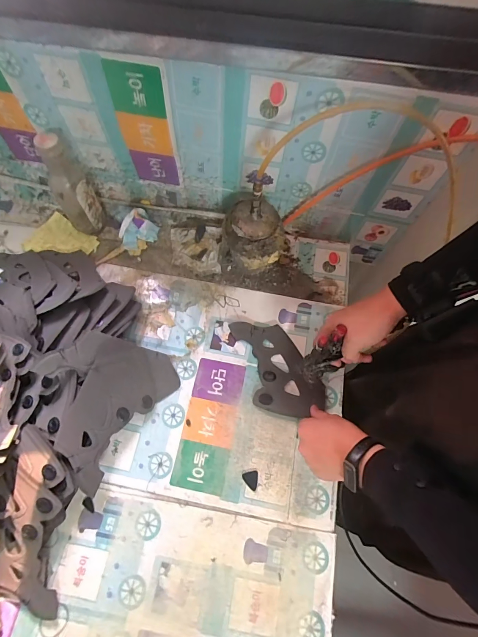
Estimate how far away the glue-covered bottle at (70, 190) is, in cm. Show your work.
Edge pixels: (43, 132), (96, 236)
True size ≈ 22.2 cm
Apparent size = √((96 − 43)² + (236 − 132)²) = 117 px
Focal length ≈ 320 px
Depth = focal length × true size ÷ apparent size = 320 × 22.2 ÷ 117 = 60.7 cm
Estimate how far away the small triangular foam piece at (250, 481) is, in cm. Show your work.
Edge pixels: (253, 470), (253, 491)
True size ≈ 3.5 cm
Apparent size = 491 − 470 = 21 px
Depth = focal length × true size ÷ apparent size = 320 × 3.5 ÷ 21 = 53.3 cm
